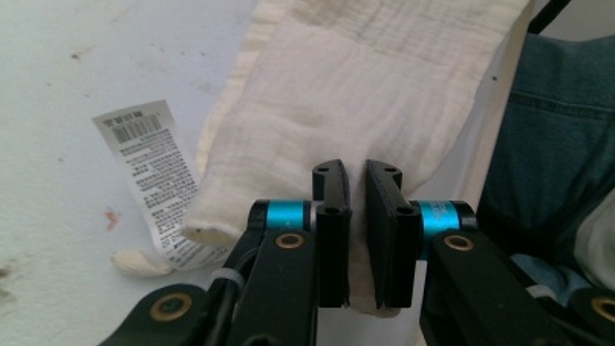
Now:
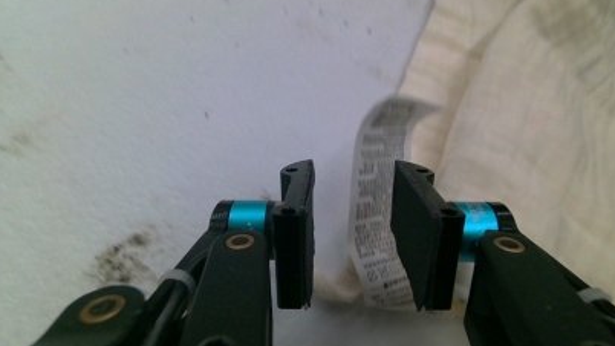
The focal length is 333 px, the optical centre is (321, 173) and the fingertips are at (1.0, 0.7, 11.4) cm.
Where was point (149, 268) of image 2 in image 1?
[10, 293]
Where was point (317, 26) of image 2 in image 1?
[157, 62]
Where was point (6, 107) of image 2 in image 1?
out of view
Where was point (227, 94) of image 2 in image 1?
[78, 138]
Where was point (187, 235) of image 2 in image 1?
[44, 259]
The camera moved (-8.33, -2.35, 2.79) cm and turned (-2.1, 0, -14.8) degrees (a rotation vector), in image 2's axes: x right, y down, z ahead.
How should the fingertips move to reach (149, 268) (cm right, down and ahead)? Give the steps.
In image 1: (10, 293)
Lens distortion: small
Corrected for the turn = (10, 293) rotated by (2.1, 0, 14.8) degrees = (-6, 197)
Disparity in x = -6 - 149 = -155 px
Pixels from centre = -6 - 321 = -327 px
Depth = (focal length * move right - pixels from centre * move ahead) / disparity = (333 * (-8.33) - (-327) * 2.79) / (-155) = (-2773.89 - (-912.33)) / (-155) = -1861.56 / (-155) = 12.0 cm
Right of the camera = (x - centre x) * depth / focal length = (149 - 321) * 12.0 / 333 = -6.2 cm
Down from the camera = (y - centre y) * depth / focal length = (268 - 173) * 12.0 / 333 = 3.4 cm
From the fingertips = (right, down, depth) - fingertips = (-6.2, 3.4, 12.0) - (1.0, 0.7, 11.4) = (-7.2, 2.7, 0.6) cm
Between the fingers? no
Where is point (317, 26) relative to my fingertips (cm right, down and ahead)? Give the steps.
In image 1: (157, 62)
Lens distortion: small
Corrected for the turn = (157, 62) rotated by (2.1, 0, 14.8) degrees = (190, 9)
Disparity in x = 190 - 317 = -127 px
Pixels from centre = 190 - 321 = -131 px
Depth = (focal length * move right - pixels from centre * move ahead) / disparity = (333 * (-8.33) - (-131) * 2.79) / (-127) = (-2773.89 - (-365.49)) / (-127) = -2408.4 / (-127) = 19.0 cm
Right of the camera = (x - centre x) * depth / focal length = (317 - 321) * 19.0 / 333 = -0.2 cm
Down from the camera = (y - centre y) * depth / focal length = (26 - 173) * 19.0 / 333 = -8.4 cm
From the fingertips = (right, down, depth) - fingertips = (-0.2, -8.4, 19.0) - (1.0, 0.7, 11.4) = (-1.2, -9.1, 7.6) cm
Between the fingers? no
